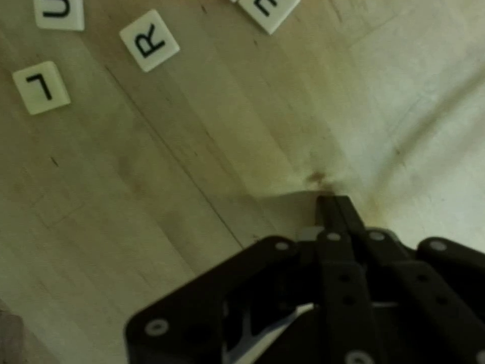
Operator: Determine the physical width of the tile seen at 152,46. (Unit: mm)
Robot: 19 millimeters
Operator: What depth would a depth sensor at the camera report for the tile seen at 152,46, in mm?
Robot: 154 millimeters
